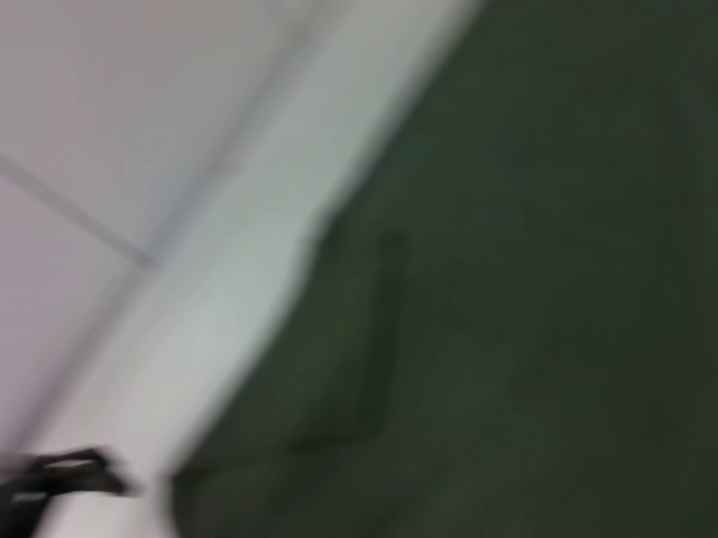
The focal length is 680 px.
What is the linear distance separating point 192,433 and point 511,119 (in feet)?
1.32

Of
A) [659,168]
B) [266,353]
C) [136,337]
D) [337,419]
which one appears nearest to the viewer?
[659,168]

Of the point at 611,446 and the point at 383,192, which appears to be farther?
the point at 383,192

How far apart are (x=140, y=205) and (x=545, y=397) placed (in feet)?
2.33

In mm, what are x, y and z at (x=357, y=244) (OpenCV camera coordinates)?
(-8, -23, 631)

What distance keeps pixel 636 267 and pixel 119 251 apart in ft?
2.39

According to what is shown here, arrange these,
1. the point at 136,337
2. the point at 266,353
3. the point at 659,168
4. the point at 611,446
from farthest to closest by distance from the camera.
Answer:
the point at 136,337 > the point at 266,353 > the point at 659,168 > the point at 611,446

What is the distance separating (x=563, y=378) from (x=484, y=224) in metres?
0.16

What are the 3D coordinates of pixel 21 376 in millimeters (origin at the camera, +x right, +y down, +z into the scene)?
(-437, 135, 873)

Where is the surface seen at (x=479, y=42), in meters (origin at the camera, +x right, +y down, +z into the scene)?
(0.116, -0.233, 0.698)

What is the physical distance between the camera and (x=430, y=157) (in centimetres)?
63.0

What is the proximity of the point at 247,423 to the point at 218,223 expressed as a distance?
0.38 m

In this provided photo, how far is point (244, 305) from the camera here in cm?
71.6

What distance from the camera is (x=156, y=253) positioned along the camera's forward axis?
965 millimetres

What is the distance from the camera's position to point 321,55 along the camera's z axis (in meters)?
1.03

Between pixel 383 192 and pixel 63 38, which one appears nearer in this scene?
pixel 383 192

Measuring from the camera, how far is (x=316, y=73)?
989mm

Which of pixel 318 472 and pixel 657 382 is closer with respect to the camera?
pixel 657 382

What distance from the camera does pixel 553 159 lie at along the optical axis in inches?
20.02

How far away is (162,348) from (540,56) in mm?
509

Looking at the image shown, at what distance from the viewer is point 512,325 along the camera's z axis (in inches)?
17.26

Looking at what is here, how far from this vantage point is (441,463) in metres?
0.41

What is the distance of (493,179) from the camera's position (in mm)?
542
